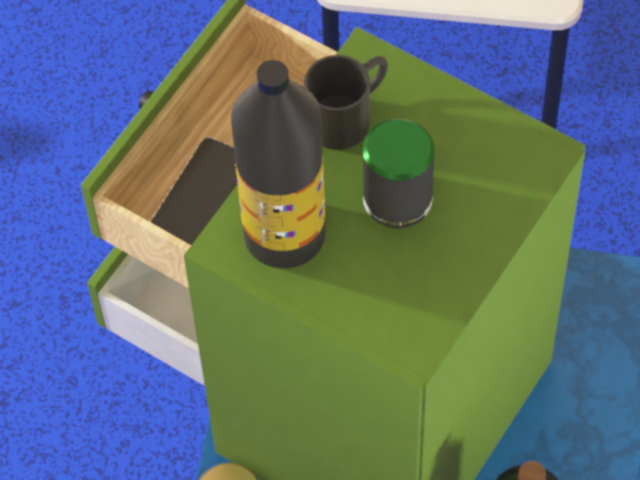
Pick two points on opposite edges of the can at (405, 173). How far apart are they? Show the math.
Real size ≈ 7.2 cm
Edge pixels: (363, 173), (433, 173)
Size in the image = 433 − 363 = 70 px
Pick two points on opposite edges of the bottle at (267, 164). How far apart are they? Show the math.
Real size ≈ 8.6 cm
Edge pixels: (236, 167), (322, 161)
Size in the image = √((322 − 236)² + (167 − 161)²) = 86 px
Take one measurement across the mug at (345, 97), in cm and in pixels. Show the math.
Real size ≈ 10.3 cm
Edge pixels: (344, 149), (346, 56)
Size in the image = √((346 − 344)² + (149 − 56)²) = 93 px
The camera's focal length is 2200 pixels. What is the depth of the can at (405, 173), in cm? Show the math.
Depth = focal length × real size ÷ size in the image = 2200 × 7.2 ÷ 70 = 226.3 cm
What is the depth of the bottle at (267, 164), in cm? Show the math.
Depth = focal length × real size ÷ size in the image = 2200 × 8.6 ÷ 86 = 220.0 cm
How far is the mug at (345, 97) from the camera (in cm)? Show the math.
Depth = focal length × real size ÷ size in the image = 2200 × 10.3 ÷ 93 = 243.7 cm
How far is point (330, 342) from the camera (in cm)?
229.3
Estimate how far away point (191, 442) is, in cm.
370.1
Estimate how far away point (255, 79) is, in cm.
259.1
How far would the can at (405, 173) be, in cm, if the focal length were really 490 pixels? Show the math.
Depth = focal length × real size ÷ size in the image = 490 × 7.2 ÷ 70 = 50.4 cm
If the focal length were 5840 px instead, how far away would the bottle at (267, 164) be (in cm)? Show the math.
Depth = focal length × real size ÷ size in the image = 5840 × 8.6 ÷ 86 = 584.0 cm
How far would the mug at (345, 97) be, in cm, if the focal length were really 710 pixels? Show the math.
Depth = focal length × real size ÷ size in the image = 710 × 10.3 ÷ 93 = 78.6 cm
